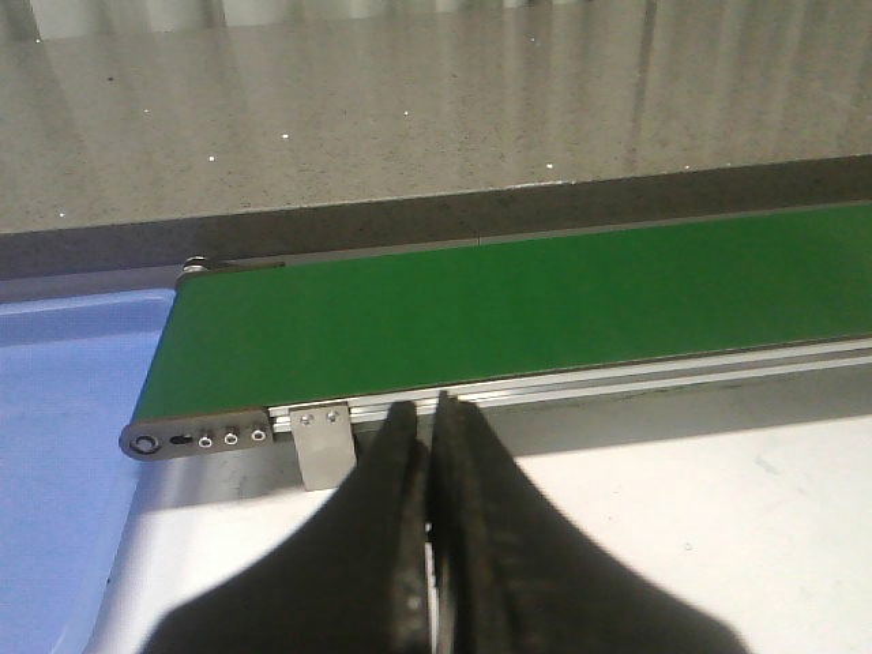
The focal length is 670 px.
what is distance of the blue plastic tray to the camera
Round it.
52 cm
